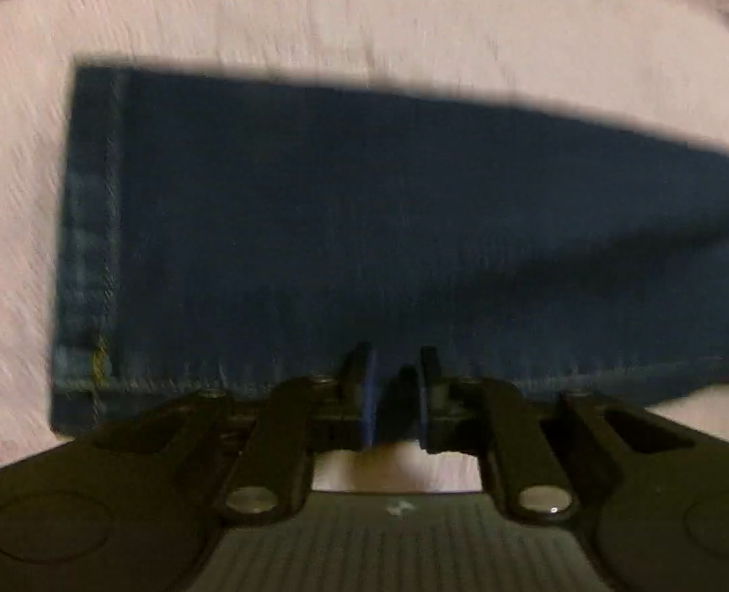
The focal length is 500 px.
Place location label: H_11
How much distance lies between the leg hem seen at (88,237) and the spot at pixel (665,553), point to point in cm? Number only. 16.2
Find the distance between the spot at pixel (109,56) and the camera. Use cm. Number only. 15.8
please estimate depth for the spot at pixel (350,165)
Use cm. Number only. 17.6
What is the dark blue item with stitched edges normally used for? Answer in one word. Wearing
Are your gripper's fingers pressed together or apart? They are apart, with a small gap between them.
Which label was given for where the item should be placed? H_11
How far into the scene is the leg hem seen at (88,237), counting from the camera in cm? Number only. 14.0
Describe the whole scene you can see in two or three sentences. A dark blue denim item with stitched edges lies on a pale, pinkish fabric-like surface. Your black gripper reaches in from the bottom of the view, with its two fingers over the near edge of the denim. The picture is somewhat blurry and dim.
